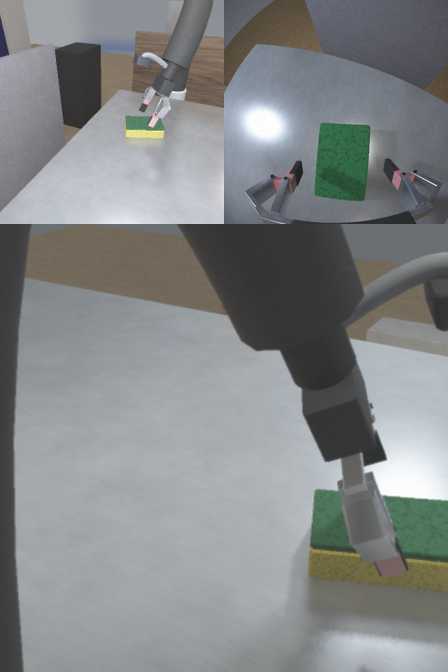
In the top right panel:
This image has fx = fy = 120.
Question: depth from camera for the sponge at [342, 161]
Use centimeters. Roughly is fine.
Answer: The range from the camera to the sponge at [342, 161] is 15 cm.

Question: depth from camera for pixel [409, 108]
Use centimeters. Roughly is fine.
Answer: The range from the camera to pixel [409, 108] is 19 cm.

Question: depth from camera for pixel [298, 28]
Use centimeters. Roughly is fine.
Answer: The range from the camera to pixel [298, 28] is 170 cm.

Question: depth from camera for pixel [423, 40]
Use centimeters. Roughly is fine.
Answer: The range from the camera to pixel [423, 40] is 35 cm.

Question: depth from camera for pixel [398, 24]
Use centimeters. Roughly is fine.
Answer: The range from the camera to pixel [398, 24] is 35 cm.

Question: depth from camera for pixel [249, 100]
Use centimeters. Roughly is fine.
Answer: The range from the camera to pixel [249, 100] is 25 cm.

